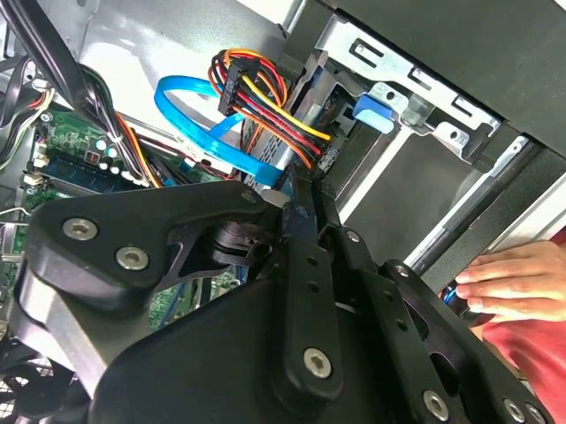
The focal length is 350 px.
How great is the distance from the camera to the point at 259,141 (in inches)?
8.80

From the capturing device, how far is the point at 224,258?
0.112 metres

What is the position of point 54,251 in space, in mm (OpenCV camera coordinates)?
(-42, 8, 64)

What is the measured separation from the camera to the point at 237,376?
0.062 metres

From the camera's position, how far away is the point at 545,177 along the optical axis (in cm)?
14.8

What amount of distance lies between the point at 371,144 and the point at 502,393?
0.347 ft

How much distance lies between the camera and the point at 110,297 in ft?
0.217

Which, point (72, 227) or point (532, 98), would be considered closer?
point (72, 227)

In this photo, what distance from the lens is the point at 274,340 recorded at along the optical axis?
0.225 ft

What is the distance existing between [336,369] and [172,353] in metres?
0.029

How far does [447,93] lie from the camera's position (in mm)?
129

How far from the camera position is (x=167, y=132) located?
0.299m

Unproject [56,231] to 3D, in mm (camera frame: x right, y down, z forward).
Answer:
(-43, 4, 67)

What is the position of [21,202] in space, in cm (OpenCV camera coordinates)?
(-22.6, -0.7, 30.2)

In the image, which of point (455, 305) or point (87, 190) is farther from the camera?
point (455, 305)

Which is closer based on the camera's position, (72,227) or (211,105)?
(72,227)

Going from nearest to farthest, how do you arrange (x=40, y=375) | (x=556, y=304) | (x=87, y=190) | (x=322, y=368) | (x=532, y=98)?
(x=322, y=368), (x=532, y=98), (x=87, y=190), (x=40, y=375), (x=556, y=304)

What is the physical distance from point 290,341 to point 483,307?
0.394 metres

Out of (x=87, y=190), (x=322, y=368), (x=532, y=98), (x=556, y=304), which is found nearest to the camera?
(x=322, y=368)

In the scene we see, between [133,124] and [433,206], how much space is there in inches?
9.35

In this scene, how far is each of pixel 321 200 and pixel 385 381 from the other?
8.0 centimetres

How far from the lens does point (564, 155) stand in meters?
0.143

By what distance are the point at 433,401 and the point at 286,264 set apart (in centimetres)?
4.2
